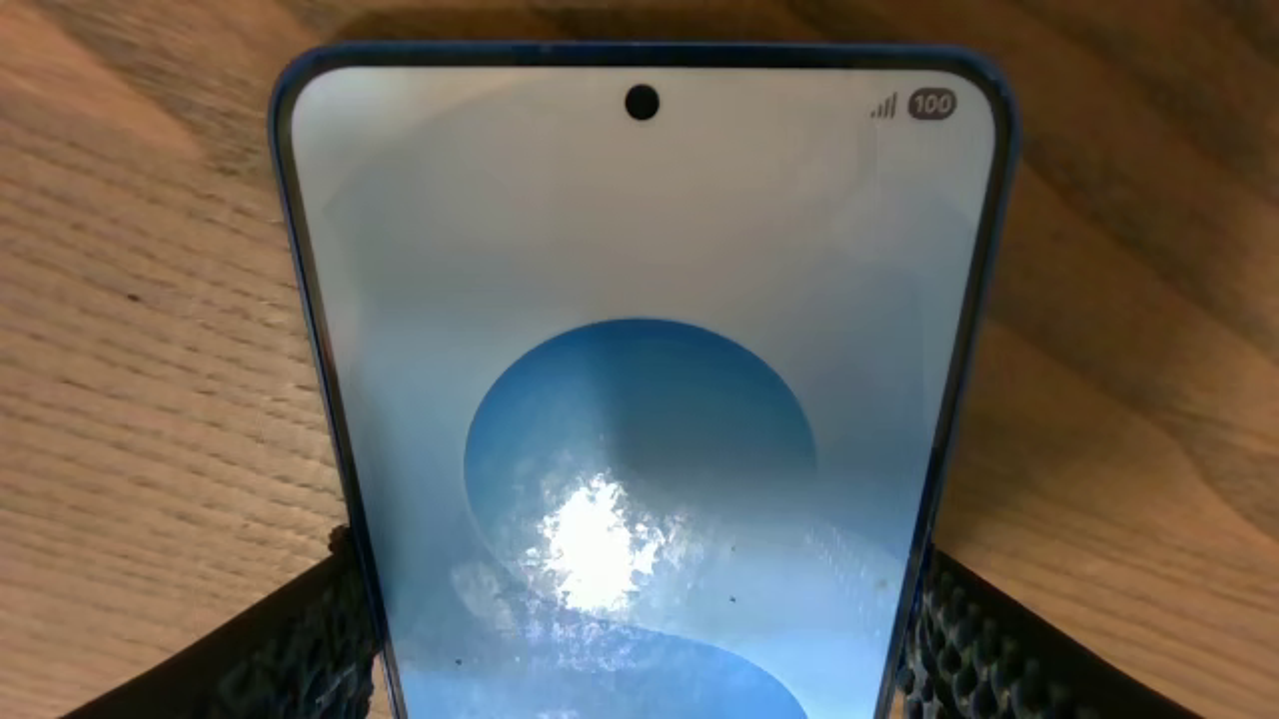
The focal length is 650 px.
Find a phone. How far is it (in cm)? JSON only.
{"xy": [646, 240], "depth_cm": 7.0}
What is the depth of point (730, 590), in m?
0.088
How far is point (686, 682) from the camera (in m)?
0.094
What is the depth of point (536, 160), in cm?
6.7
